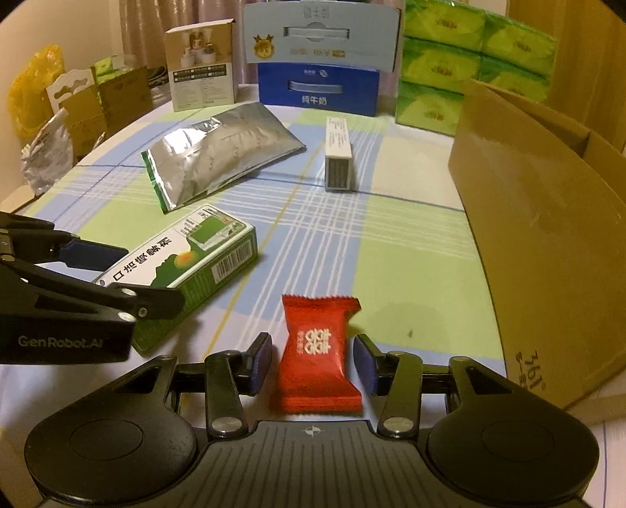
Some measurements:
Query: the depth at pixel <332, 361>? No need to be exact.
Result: About 5 in
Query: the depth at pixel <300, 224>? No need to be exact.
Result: About 10 in
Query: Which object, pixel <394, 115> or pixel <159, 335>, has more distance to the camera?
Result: Pixel <394, 115>
